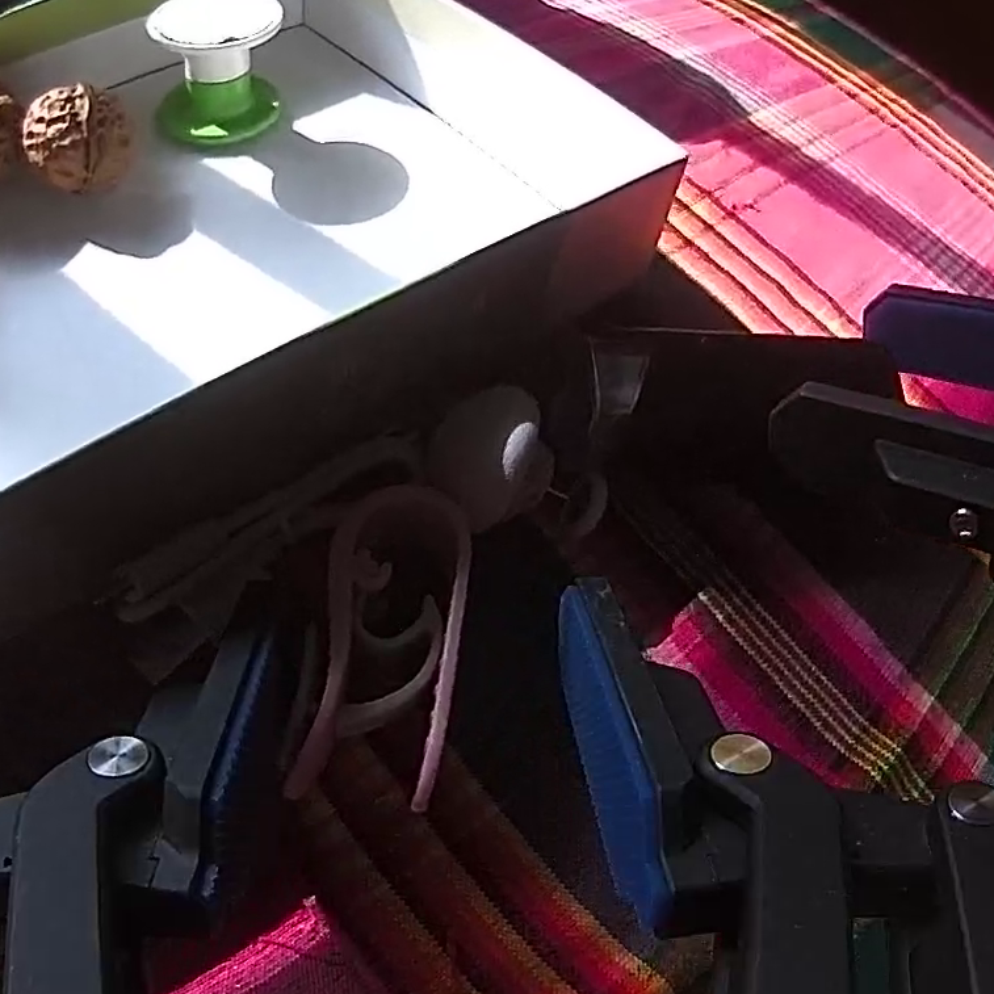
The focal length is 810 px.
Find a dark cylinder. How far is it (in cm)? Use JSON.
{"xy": [741, 374], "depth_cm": 13.5}
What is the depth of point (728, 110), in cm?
23.7
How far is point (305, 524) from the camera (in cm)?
13.3
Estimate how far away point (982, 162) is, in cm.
24.8
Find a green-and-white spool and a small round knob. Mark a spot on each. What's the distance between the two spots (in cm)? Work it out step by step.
Green-and-white spool: at (216, 66), depth ≈ 18.5 cm
Small round knob: at (491, 447), depth ≈ 13.0 cm
Offset across the image ≈ 11.0 cm
Depth offset = 18.5 - 13.0 = 5.5 cm
Straight-line distance = √(offset across the image² + depth offset²) = √(11.0² + 5.5²) = 12.3 cm
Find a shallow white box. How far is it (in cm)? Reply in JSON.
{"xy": [563, 217], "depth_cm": 13.6}
